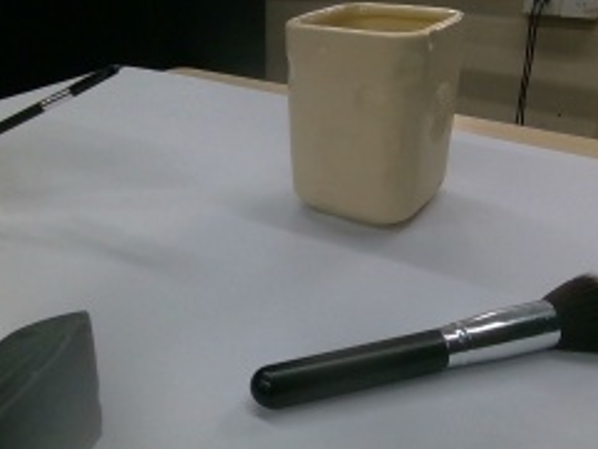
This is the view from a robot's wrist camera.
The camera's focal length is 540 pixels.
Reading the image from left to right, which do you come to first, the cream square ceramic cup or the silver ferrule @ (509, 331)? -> the cream square ceramic cup
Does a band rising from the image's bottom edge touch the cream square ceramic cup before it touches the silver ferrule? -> no
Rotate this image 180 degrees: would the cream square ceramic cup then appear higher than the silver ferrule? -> no
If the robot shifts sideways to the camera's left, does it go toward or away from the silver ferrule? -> away from
